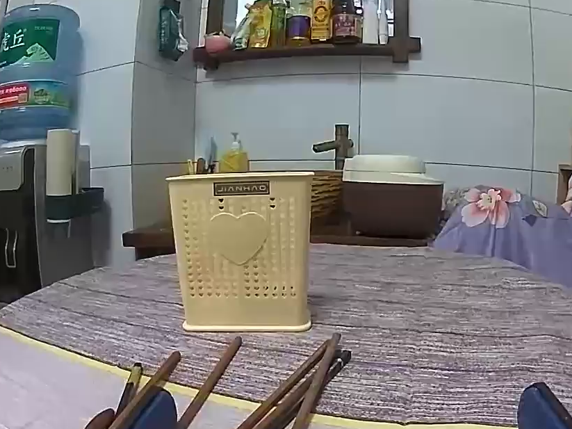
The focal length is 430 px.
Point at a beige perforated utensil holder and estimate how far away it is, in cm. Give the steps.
Location: (240, 229)
Endpoints: (176, 251), (308, 251)
Size in pixels = 308 - 176 = 132 px
True size ≈ 13.0 cm
Distance = focal length · true size / size in pixels = 430 · 13.0 / 132 = 42.3 cm
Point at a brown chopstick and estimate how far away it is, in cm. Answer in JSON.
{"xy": [317, 386], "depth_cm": 30.5}
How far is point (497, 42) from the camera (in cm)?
124.3
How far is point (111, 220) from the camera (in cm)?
109.9
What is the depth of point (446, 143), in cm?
134.5
